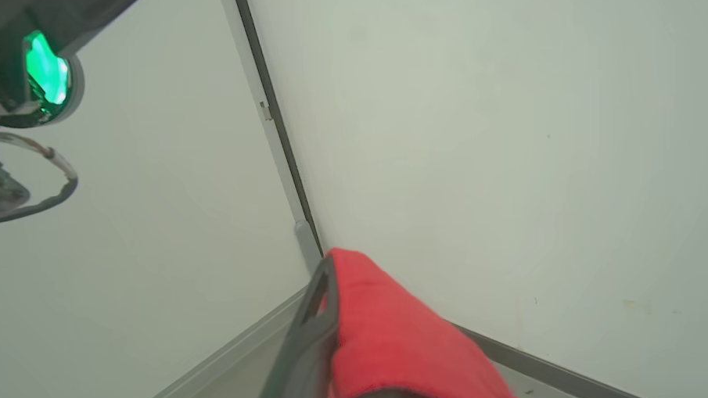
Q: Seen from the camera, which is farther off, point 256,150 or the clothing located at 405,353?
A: point 256,150
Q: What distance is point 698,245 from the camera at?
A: approximately 0.387 metres
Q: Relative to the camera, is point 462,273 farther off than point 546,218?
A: yep
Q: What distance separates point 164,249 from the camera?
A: approximately 0.673 metres
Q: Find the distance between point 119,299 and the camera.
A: approximately 0.626 metres
